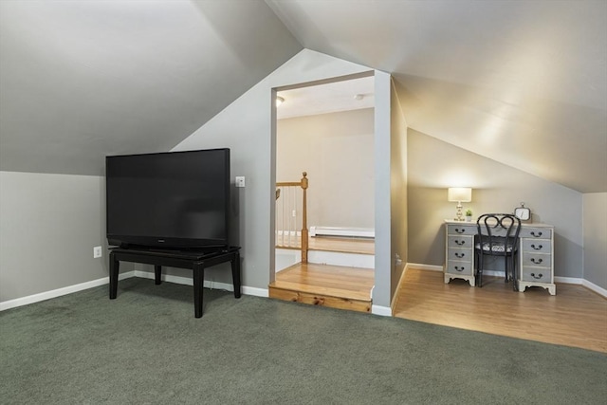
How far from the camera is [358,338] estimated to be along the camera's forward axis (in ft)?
7.27

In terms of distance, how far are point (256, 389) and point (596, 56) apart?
228 cm

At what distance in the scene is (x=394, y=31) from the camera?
1915 mm

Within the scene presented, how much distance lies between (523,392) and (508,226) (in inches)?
102

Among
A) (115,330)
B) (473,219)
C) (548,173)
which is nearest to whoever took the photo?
(115,330)

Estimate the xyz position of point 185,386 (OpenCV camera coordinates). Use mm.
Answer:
(-648, 1010, 1649)

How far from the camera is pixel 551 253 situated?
11.0 ft

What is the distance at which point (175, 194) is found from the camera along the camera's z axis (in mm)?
2930

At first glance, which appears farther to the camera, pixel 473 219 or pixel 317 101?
pixel 317 101

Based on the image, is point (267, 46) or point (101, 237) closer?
point (267, 46)

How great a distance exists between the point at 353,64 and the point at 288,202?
3309mm

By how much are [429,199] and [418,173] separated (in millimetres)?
421

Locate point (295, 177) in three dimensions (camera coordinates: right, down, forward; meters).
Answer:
(-0.16, -0.50, 6.04)

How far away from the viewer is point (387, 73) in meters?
2.64

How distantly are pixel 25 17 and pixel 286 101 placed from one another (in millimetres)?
3574

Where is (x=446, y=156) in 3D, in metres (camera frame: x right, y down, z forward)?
(2.05, -0.67, 4.31)

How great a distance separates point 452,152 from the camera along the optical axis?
428 centimetres

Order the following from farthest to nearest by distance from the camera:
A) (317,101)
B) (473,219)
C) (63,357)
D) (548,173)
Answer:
(317,101), (473,219), (548,173), (63,357)

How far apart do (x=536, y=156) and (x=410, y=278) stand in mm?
1985

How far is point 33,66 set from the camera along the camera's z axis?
76.8 inches

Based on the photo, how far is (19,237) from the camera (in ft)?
9.32

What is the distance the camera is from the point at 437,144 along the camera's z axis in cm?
436
